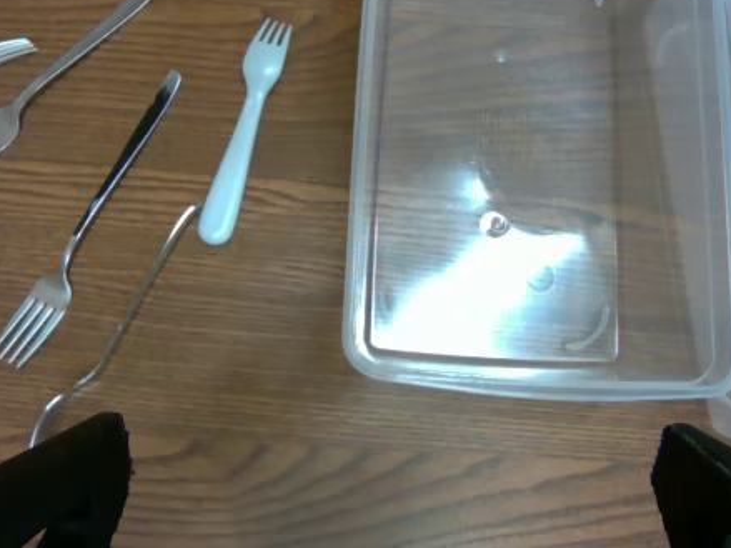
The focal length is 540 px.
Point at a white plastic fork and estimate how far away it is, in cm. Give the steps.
Position in the image: (265, 57)
Opposite edges: (208, 244), (276, 22)
Size in the image = sqrt((276 - 208)^2 + (244 - 22)^2) = 232 px
Real size: about 15.9 cm
Distance = focal length * real size / size in the image = 540 * 15.9 / 232 = 37.0 cm
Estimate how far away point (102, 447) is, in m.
0.09
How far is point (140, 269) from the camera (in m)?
0.33
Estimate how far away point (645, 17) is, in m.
0.39
